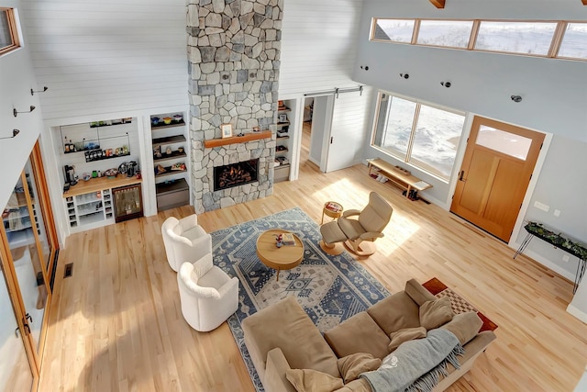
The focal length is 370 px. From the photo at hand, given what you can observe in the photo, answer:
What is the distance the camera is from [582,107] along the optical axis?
5125mm

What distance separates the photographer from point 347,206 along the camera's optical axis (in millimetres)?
8312

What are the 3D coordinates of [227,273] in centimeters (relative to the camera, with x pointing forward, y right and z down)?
(606, -106, 125)

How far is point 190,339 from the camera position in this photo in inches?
193

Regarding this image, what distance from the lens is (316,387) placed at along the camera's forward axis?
3355mm

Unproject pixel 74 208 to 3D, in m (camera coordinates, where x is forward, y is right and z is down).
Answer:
(6.71, -3.92, 0.23)

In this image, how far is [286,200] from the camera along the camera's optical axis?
8.37 m

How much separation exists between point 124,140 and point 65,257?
228 centimetres

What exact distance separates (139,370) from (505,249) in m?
6.57

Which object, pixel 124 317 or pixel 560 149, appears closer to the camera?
pixel 124 317

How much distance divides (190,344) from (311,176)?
18.3 feet

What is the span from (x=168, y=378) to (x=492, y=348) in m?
4.25

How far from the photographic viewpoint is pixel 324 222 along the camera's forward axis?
768 centimetres

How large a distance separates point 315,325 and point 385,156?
19.3 feet

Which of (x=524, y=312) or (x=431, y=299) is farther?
(x=524, y=312)

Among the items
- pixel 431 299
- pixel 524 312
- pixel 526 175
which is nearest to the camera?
pixel 431 299

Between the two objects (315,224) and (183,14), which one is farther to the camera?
(315,224)

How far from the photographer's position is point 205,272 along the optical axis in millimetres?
5336

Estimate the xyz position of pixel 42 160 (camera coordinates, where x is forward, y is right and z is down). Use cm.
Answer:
(578, -387, -55)

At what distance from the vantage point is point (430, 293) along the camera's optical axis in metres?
5.05

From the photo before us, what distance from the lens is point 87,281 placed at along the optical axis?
18.9 ft

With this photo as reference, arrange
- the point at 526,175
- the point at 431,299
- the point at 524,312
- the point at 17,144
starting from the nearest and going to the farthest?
the point at 17,144
the point at 431,299
the point at 524,312
the point at 526,175

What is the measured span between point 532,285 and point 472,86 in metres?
3.50
